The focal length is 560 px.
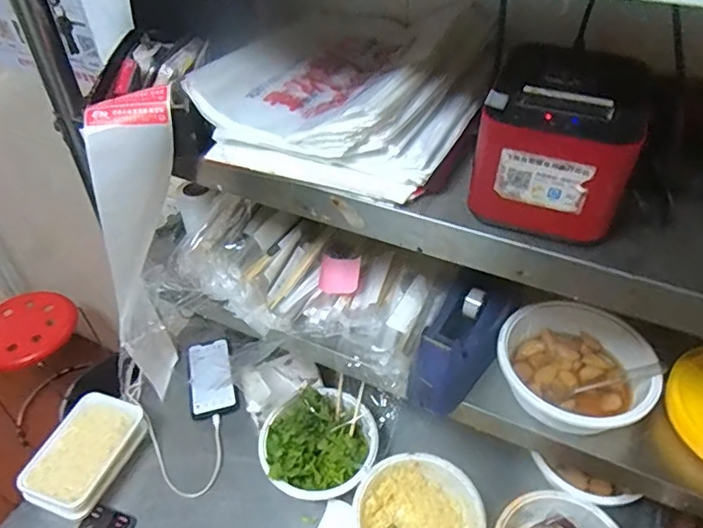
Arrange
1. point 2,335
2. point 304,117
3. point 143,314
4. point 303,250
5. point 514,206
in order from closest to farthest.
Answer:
point 514,206 < point 304,117 < point 143,314 < point 303,250 < point 2,335

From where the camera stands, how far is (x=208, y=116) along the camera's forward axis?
0.560 meters

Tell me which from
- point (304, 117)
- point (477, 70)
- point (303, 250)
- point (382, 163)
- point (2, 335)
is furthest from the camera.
point (2, 335)

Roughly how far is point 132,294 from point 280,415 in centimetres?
30.7

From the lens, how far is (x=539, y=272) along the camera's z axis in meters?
0.484

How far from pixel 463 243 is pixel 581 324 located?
0.947ft

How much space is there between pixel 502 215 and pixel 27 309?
5.543 feet

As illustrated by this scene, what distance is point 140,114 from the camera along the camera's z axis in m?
0.551

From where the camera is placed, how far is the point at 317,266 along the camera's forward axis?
0.787 m

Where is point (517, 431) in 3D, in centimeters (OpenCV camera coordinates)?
(19.5, 19.7, 65.3)

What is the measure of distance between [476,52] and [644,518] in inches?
28.01

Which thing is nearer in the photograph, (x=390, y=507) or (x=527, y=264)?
(x=527, y=264)

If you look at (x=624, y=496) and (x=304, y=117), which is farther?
(x=624, y=496)

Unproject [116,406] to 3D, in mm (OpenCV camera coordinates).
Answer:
(-375, 226, 885)

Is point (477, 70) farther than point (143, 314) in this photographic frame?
No

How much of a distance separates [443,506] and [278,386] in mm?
302

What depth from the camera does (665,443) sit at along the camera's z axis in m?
0.620

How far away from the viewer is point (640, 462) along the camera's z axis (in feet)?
2.028

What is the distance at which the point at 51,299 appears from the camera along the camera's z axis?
5.641 ft

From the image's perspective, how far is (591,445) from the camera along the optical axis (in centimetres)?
63.1

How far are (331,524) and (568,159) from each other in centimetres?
61.4

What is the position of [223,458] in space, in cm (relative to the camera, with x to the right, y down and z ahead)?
(-20.1, 30.6, 87.4)

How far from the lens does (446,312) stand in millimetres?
659
